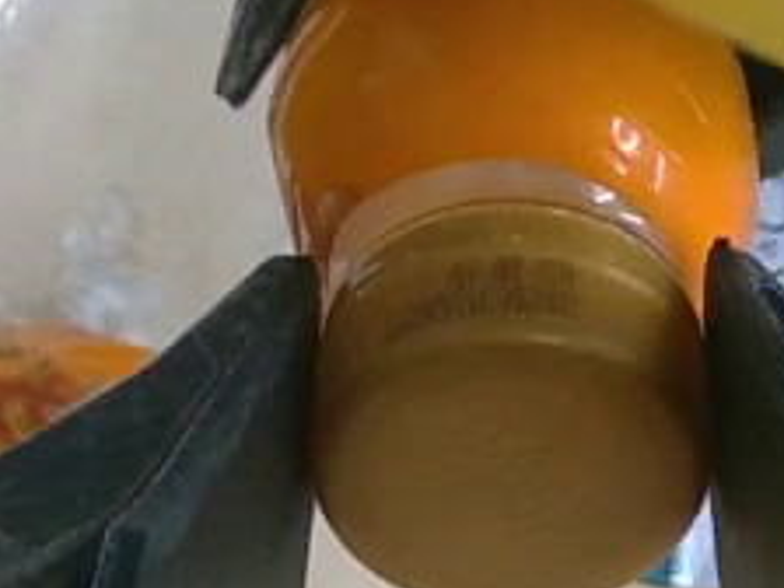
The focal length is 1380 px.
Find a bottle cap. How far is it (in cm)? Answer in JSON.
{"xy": [509, 446], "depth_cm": 12.9}
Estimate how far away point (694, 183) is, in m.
0.159
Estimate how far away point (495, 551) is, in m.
0.137
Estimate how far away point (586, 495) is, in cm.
13.3
